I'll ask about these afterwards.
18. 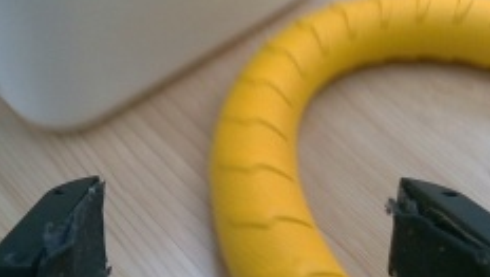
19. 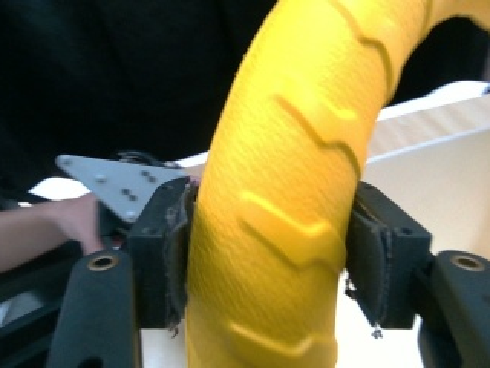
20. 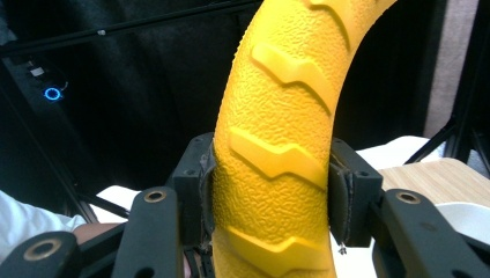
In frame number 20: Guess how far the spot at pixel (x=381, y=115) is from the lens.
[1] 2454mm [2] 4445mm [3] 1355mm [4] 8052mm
[3] 1355mm
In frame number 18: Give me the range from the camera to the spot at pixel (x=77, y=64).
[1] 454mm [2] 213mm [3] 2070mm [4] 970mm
[2] 213mm
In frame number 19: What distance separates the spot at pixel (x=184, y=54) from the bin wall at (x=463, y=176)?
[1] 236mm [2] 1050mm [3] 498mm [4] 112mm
[2] 1050mm
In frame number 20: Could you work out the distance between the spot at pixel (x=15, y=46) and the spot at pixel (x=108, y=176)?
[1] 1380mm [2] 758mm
[2] 758mm
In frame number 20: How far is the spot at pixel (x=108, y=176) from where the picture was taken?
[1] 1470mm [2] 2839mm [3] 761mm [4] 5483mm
[1] 1470mm
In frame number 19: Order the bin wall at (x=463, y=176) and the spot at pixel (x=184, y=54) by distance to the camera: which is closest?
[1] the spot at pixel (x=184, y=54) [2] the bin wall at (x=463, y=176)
[2] the bin wall at (x=463, y=176)
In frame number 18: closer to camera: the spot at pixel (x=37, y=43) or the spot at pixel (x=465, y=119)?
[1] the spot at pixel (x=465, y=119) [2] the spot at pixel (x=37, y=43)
[2] the spot at pixel (x=37, y=43)
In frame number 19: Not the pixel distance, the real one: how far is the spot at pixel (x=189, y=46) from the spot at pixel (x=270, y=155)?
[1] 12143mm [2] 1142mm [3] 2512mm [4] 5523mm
[2] 1142mm
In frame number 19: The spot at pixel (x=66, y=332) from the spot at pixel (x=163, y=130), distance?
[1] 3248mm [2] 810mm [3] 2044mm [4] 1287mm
[4] 1287mm
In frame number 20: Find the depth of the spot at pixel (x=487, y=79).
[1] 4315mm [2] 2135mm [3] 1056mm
[3] 1056mm
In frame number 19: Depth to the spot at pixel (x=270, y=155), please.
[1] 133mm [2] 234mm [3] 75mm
[3] 75mm
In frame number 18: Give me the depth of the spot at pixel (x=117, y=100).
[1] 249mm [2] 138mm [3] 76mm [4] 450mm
[1] 249mm
